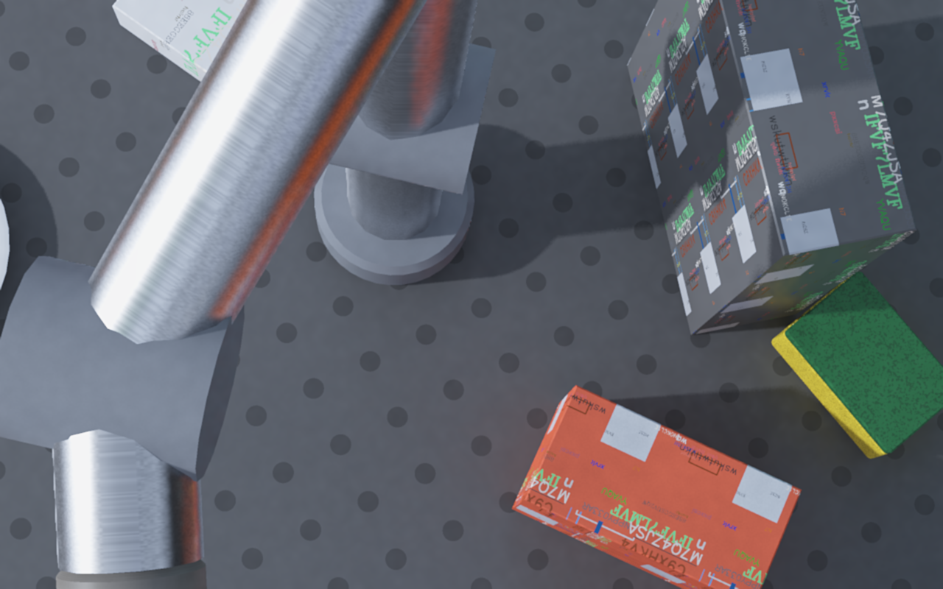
Give the depth of the spot at (437, 578) relative to the camera. Report lengths in centimetres. No need to be exact. Format: JSON
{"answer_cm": 87}
Check which of the box seen at (766, 152) and the sponge seen at (864, 366) is farther from the camera. Format: JSON
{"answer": "sponge"}
From where this photo was taken, how far away is the spot at (123, 202), in centimetres? No need to be exact. Format: JSON
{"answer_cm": 90}
Does the spot at (157, 428) fall at a range of less than 20 centimetres from the camera? Format: JSON
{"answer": false}
Camera-to-spot at (409, 266) range, in centimetres? No need to be exact. Format: JSON
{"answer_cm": 87}
Which is farther away in this picture, the spot at (728, 22) or the spot at (827, 313)? Format: JSON
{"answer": "spot at (827, 313)"}
Give me the depth of the spot at (679, 504). Report lengths in centimetres. No need to be exact. Format: JSON
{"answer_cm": 81}
